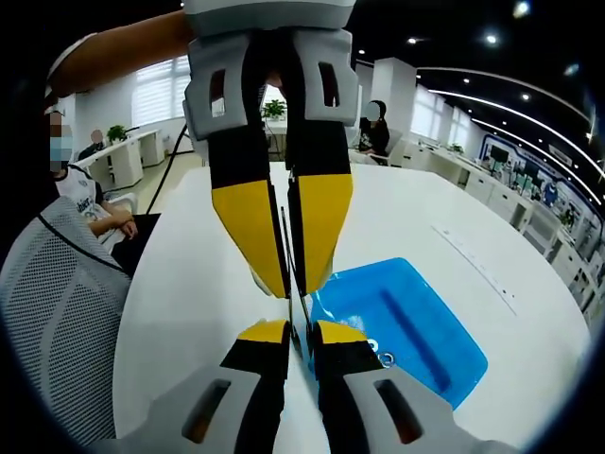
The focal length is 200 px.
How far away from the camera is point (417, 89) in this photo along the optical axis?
3413 millimetres

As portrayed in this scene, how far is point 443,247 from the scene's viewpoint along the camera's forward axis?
33.0cm

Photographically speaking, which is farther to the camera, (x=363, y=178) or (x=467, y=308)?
(x=363, y=178)

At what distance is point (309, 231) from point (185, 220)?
0.336 metres

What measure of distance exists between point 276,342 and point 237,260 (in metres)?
0.198

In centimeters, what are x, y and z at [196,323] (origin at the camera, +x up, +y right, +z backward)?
(-9.7, -11.4, -17.1)

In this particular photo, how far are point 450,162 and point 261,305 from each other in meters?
3.517

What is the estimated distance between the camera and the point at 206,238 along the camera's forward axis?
11.38 inches

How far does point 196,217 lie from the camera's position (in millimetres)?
336

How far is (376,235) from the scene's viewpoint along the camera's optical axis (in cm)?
34.3

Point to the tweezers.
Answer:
(287, 255)

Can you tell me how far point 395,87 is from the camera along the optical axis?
9.911 ft

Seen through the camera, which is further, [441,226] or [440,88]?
[440,88]

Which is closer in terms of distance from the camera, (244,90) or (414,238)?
(244,90)

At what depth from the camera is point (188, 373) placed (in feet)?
0.409

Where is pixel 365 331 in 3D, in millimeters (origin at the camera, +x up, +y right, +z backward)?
(-105, 64, -185)

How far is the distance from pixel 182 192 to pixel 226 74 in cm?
44.9

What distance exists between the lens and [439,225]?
1.321ft
